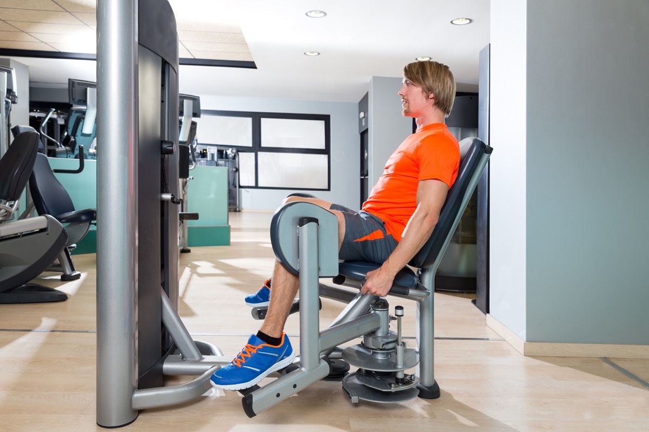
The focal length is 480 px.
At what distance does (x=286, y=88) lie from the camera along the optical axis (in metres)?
8.61

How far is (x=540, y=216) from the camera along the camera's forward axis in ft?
6.66

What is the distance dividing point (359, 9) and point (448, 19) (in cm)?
89

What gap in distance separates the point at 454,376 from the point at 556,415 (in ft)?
1.26

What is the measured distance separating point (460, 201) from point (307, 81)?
6819mm

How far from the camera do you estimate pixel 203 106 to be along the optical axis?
10016 millimetres

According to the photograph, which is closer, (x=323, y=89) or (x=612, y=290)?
(x=612, y=290)

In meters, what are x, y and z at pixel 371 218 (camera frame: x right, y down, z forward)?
(0.15, 0.01, 1.55)

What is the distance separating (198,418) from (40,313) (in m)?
1.62

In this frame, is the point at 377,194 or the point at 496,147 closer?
the point at 377,194

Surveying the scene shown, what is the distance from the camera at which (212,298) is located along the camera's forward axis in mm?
2967

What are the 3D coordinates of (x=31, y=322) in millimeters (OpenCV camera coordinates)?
(-1451, 528, 2383)

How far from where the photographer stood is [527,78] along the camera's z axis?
2.04 meters

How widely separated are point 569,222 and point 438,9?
3.07 metres

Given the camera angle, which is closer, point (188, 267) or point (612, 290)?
point (612, 290)

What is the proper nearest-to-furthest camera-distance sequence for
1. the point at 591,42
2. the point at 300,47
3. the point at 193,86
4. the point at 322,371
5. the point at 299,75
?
the point at 322,371 → the point at 591,42 → the point at 300,47 → the point at 299,75 → the point at 193,86

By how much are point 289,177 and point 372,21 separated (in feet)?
20.1

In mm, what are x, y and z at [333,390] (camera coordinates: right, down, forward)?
(30, 592, 1630)

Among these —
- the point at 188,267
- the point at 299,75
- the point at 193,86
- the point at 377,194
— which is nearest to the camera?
the point at 377,194

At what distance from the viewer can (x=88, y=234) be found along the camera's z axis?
4.51 meters

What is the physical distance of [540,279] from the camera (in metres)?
2.03

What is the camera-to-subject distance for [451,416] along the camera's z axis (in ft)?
4.77

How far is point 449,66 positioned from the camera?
6414mm
